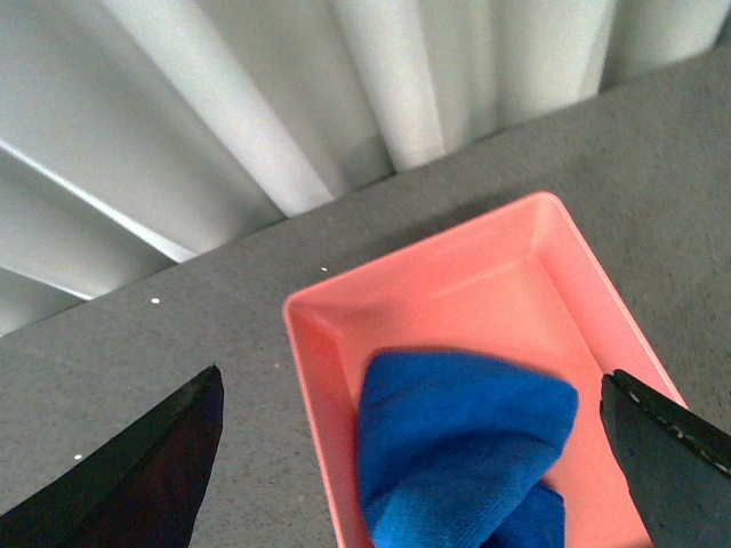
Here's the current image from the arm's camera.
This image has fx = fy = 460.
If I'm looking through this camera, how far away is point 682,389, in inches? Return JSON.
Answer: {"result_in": 14.7}
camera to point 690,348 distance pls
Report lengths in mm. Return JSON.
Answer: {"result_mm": 382}
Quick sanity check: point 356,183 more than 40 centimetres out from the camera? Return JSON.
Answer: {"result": true}
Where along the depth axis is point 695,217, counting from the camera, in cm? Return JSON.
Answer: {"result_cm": 42.2}
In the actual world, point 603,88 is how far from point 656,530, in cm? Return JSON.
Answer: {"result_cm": 54.3}
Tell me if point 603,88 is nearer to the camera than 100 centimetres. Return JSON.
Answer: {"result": true}
